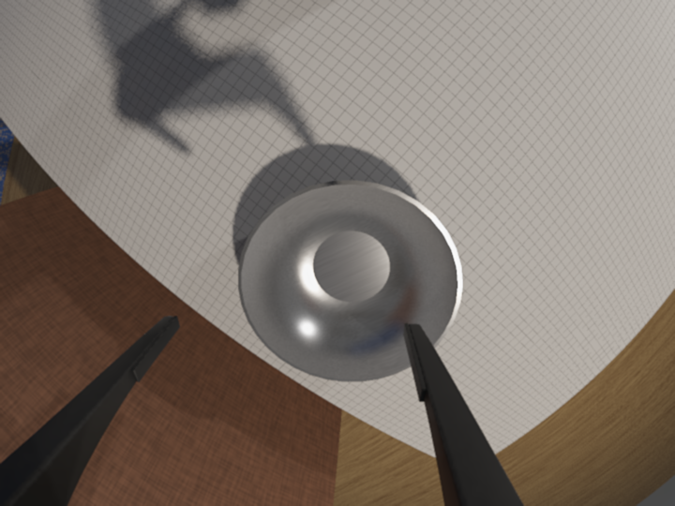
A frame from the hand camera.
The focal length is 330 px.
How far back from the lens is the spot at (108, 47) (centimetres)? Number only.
23.3
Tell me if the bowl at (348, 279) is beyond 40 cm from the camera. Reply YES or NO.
NO
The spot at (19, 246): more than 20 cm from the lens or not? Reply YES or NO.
YES
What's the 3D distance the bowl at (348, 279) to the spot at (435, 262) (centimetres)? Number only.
8.2
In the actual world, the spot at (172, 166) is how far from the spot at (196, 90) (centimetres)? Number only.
7.5
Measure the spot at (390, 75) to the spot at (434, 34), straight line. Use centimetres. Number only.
5.4
